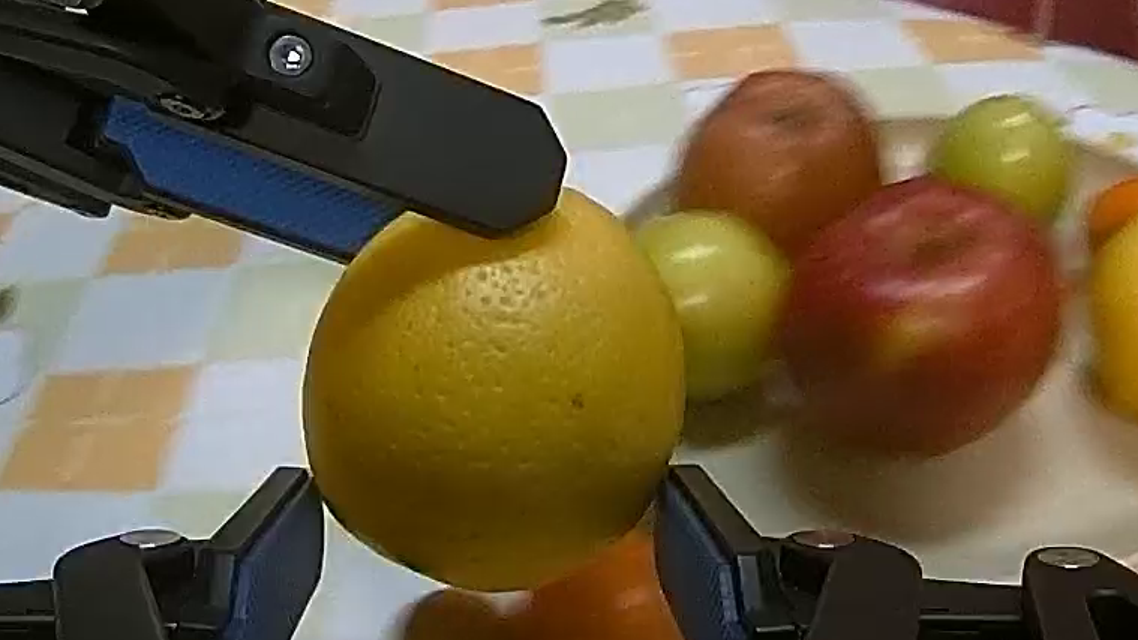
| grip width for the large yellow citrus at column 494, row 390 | 4.6 centimeters |
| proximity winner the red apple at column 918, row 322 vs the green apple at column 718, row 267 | the red apple |
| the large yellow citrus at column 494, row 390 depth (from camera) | 12.3 centimeters |
